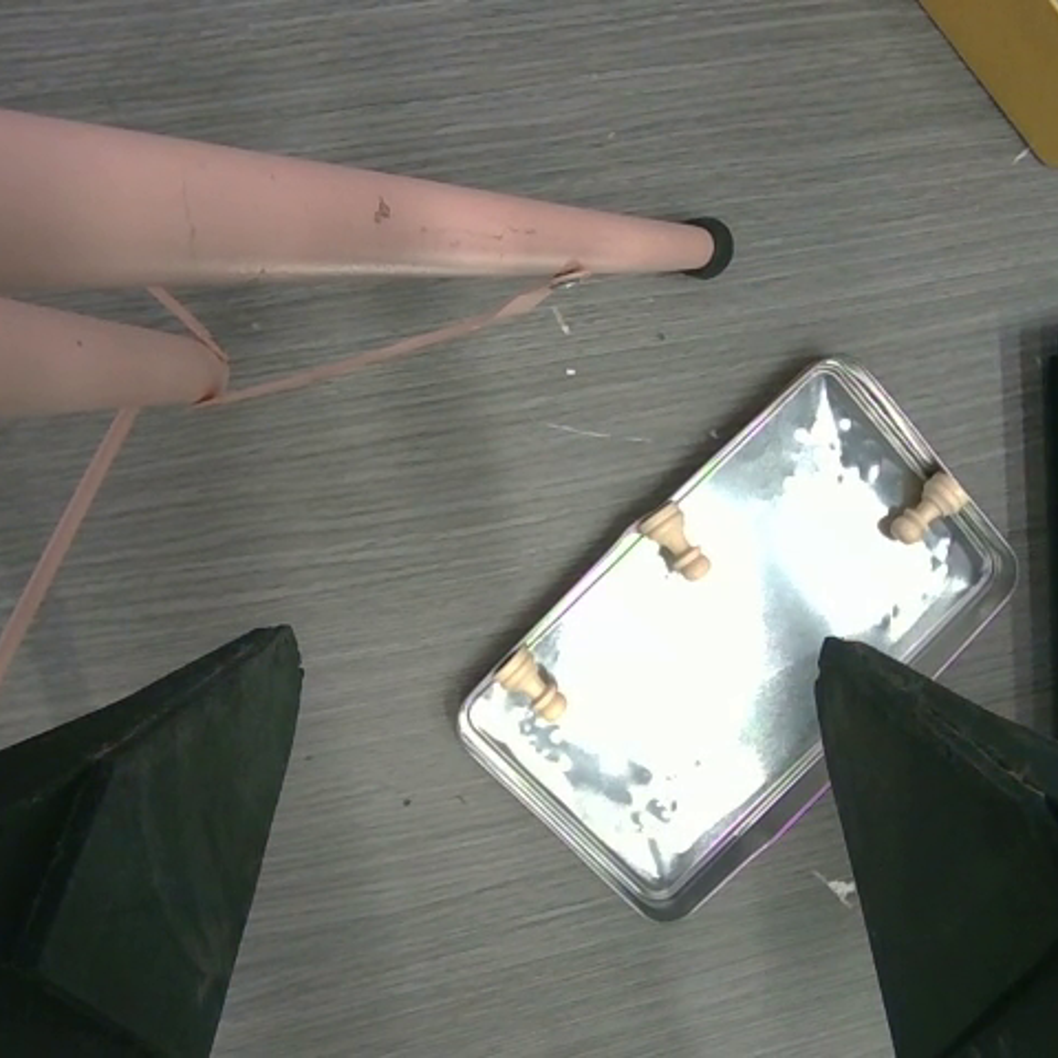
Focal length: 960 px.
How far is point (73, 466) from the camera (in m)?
0.308
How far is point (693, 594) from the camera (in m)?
0.348
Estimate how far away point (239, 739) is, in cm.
12.2
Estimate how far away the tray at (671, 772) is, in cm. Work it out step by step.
Real size ≈ 19.7 cm
Opposite edges: (558, 832), (930, 450)
Size in the image = √((930 − 558)² + (832 − 450)²) = 533 px
Depth = focal length × real size ÷ size in the image = 960 × 19.7 ÷ 533 = 35.5 cm
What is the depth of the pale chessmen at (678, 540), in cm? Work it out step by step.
Real size ≈ 2.7 cm
Opposite edges: (653, 513), (706, 570)
Size in the image = √((706 − 653)² + (570 − 513)²) = 78 px
Depth = focal length × real size ÷ size in the image = 960 × 2.7 ÷ 78 = 33.2 cm
